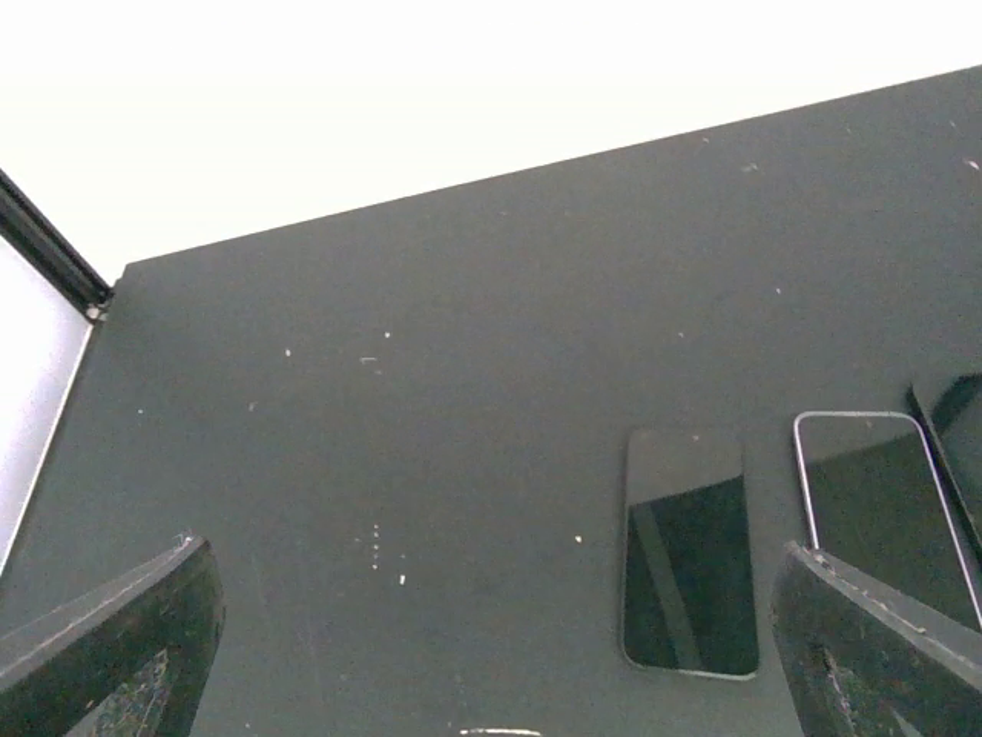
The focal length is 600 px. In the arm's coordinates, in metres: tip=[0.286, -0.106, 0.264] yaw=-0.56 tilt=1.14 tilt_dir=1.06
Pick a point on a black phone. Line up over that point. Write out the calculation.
Black phone: pixel (689, 553)
Spot straight below the gripper: below the image
Offset right in the image: about 0.078 m
Offset up in the image: about 0.107 m
Image right, in the arm's axes = (cos(yaw), sin(yaw)) = (cos(-0.56), sin(-0.56)) = (0.847, -0.531)
Image up, in the arm's axes = (-sin(yaw), cos(yaw)) = (0.531, 0.847)
Move = offset right * image right + offset up * image up = 0.078 * (0.847, -0.531) + 0.107 * (0.531, 0.847) = (0.123, 0.049) m
Goal = tip + move = (0.286, -0.106) + (0.123, 0.049) = (0.409, -0.057) m
Length of the move = sqrt(0.123^2 + 0.049^2) = 0.132 m
Lined up to begin with (within 0.02 m)? 0.132 >= 0.02, so no
